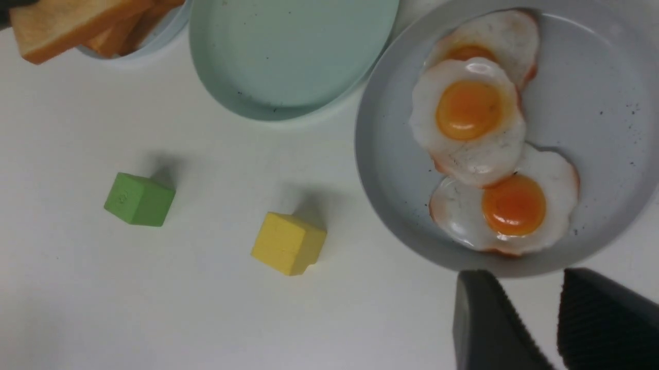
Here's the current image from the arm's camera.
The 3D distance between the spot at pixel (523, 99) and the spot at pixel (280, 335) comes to 23.8 centimetres.
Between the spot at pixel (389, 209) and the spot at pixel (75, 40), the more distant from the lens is the spot at pixel (75, 40).
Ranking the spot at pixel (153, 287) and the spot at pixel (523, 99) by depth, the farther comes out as the spot at pixel (153, 287).
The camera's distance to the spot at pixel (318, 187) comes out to 35.4 centimetres.
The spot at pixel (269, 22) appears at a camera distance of 38.8 centimetres.
